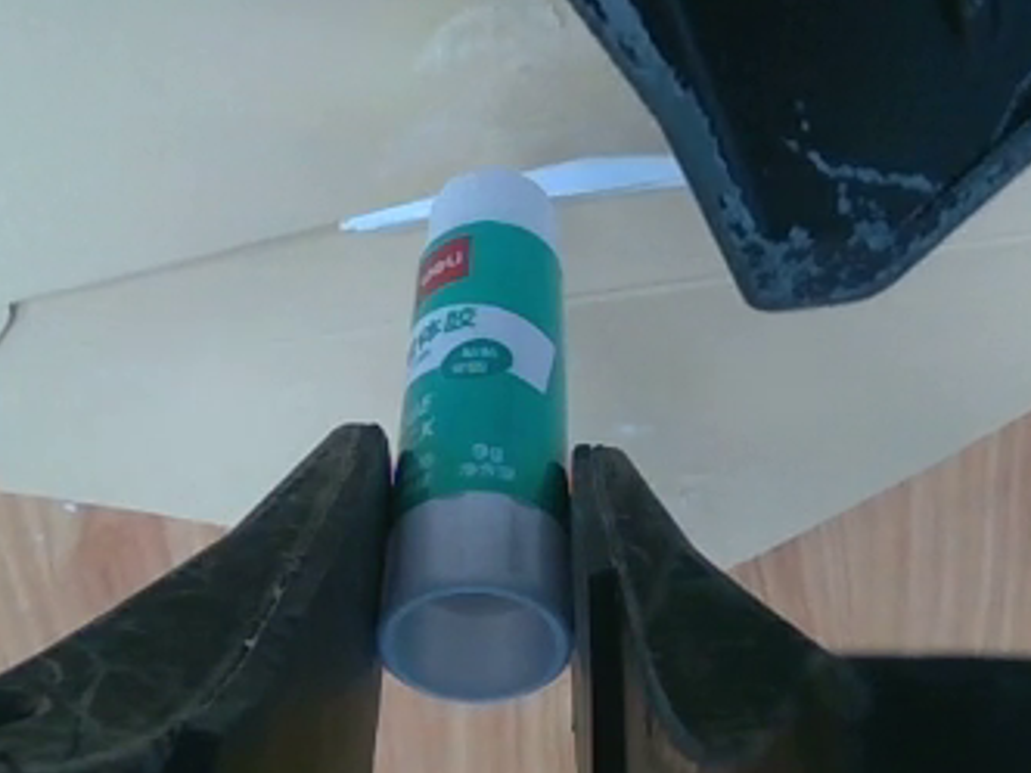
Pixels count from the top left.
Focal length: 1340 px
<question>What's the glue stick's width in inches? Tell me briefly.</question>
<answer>Looks like 0.7 inches.</answer>
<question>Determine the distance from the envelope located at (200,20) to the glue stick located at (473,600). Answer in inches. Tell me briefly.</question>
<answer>approx 4.4 inches</answer>
